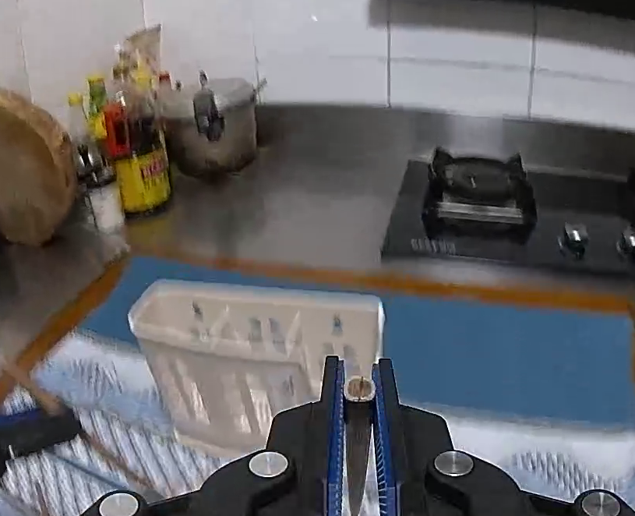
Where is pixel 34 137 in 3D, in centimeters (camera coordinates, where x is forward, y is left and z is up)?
(70.3, 48.8, 20.2)

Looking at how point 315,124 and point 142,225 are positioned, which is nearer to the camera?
point 142,225

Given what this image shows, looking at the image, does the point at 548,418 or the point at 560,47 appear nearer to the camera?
the point at 548,418

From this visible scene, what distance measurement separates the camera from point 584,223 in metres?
0.789

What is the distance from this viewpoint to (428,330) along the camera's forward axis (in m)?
0.528

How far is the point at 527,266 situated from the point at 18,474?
0.727 metres

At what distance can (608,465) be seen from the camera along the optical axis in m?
0.348

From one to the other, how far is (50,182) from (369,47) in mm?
739

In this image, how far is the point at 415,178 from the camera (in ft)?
3.251

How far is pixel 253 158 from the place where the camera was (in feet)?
3.659

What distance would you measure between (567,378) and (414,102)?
0.791 m

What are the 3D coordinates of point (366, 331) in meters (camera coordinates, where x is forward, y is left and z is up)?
(0.373, -0.038, -0.058)

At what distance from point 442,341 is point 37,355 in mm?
514

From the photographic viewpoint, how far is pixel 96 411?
0.458 m

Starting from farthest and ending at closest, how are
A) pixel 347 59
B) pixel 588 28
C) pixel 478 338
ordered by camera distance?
pixel 347 59, pixel 588 28, pixel 478 338

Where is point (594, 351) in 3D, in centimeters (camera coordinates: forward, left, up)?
(45.9, -30.3, -10.4)

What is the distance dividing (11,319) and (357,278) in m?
0.540

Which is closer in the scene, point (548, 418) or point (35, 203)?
point (548, 418)

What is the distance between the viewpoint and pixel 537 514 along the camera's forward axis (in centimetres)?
6.9

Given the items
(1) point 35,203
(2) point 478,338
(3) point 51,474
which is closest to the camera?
(3) point 51,474

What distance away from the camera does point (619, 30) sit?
2.698 ft

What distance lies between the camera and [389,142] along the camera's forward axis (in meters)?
1.105

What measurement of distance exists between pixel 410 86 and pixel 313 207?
0.403 metres
